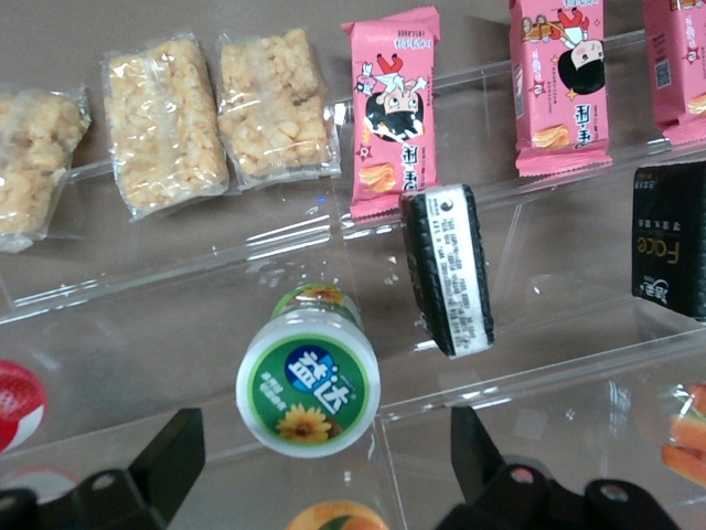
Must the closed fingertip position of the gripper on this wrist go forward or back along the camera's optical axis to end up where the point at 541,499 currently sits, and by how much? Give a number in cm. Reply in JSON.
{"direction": "back", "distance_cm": 6.7}

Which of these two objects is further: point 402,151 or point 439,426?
point 439,426

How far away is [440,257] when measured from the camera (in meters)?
0.182

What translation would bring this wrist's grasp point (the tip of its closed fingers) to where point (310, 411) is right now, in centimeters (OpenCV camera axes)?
(-0.8, 0.2, 0.6)

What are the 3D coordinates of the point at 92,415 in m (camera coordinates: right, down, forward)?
(-0.207, 0.117, 0.329)

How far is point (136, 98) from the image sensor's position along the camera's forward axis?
274 millimetres

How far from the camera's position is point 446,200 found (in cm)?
17.7

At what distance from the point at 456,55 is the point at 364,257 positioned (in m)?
0.161

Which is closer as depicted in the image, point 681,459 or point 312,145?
point 681,459

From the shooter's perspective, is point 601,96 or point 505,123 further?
point 505,123

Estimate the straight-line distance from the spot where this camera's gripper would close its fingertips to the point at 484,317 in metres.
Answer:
0.079

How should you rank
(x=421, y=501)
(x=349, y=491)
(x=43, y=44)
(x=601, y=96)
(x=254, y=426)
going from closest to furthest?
(x=254, y=426)
(x=349, y=491)
(x=601, y=96)
(x=43, y=44)
(x=421, y=501)

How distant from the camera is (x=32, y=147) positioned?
0.267m

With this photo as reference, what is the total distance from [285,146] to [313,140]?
0.057 feet

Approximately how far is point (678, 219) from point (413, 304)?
0.581ft

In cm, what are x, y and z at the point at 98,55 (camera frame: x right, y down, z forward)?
(-18.2, -14.7, 29.5)

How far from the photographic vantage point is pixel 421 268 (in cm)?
18.9

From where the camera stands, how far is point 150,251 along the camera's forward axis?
31.4 centimetres

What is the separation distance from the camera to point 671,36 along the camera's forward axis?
254 mm

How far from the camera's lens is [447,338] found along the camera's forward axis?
189mm

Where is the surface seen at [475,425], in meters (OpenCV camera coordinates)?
(0.034, 0.046, 0.121)

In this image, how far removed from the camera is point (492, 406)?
34.4 cm

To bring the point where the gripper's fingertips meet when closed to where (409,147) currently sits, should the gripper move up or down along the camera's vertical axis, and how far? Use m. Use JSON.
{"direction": "up", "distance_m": 0.123}

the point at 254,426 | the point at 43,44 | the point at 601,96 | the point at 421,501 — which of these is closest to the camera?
the point at 254,426

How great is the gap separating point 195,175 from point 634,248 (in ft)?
0.843

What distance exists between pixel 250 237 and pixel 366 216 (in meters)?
0.097

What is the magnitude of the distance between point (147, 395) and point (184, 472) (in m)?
0.237
